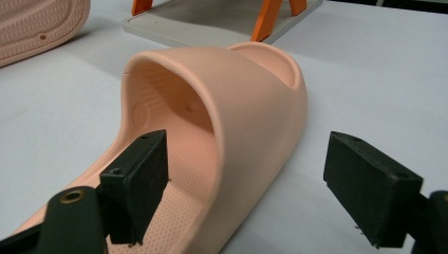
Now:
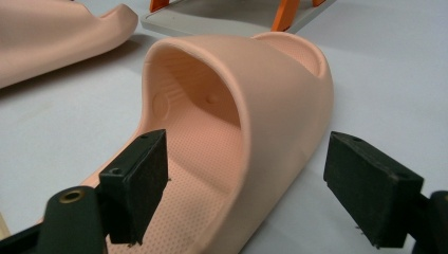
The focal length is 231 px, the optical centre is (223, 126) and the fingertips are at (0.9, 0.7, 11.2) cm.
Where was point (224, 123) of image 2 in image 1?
[203, 131]
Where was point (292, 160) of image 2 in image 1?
[266, 168]
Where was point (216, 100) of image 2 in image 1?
[196, 108]
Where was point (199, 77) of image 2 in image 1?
[177, 87]
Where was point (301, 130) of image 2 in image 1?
[275, 140]
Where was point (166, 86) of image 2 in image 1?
[145, 95]
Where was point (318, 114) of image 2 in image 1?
[292, 124]
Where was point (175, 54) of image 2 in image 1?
[154, 66]
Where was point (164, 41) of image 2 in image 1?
[142, 55]
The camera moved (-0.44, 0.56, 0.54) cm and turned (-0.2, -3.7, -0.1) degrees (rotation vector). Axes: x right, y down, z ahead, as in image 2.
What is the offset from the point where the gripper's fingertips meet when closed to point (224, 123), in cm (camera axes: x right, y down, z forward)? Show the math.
In image 1: (203, 131)
Lens distortion: small
Without the rotation = (203, 131) rotated by (0.2, 3.7, 0.1) degrees = (218, 130)
Shift in y = 130 - 123 = 7 px, too small to triangulate
Estimated depth ≈ 17.8 cm
Right of the camera = (x - centre x) × depth / focal length = (224 - 223) × 17.8 / 231 = 0.1 cm
Down from the camera = (y - centre y) × depth / focal length = (123 - 126) × 17.8 / 231 = -0.2 cm
From the fingertips = (right, down, depth) - fingertips = (0.1, -0.2, 17.8) - (0.9, 0.7, 11.2) = (-0.8, -0.9, 6.6) cm
If I closed now, would that point be between the fingertips? no
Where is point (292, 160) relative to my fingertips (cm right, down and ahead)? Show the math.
In image 1: (266, 168)
Lens distortion: small
Without the rotation = (266, 168) rotated by (0.2, 3.7, 0.1) degrees = (282, 168)
Shift in x = 282 - 292 = -10 px
Pixels from centre = 282 - 223 = 59 px
Depth = (focal length × move right - pixels from centre × move ahead) / shift = (231 × (-0.44) - 59 × 0.54) / (-10) = (-101.64 - 31.86) / (-10) = -133.5 / (-10) = 13.3 cm
Right of the camera = (x - centre x) × depth / focal length = (292 - 223) × 13.3 / 231 = 4.0 cm
Down from the camera = (y - centre y) × depth / focal length = (160 - 126) × 13.3 / 231 = 2.0 cm
From the fingertips = (right, down, depth) - fingertips = (4.0, 2.0, 13.3) - (0.9, 0.7, 11.2) = (3.1, 1.3, 2.1) cm
If I closed now, would that point be between the fingertips? no
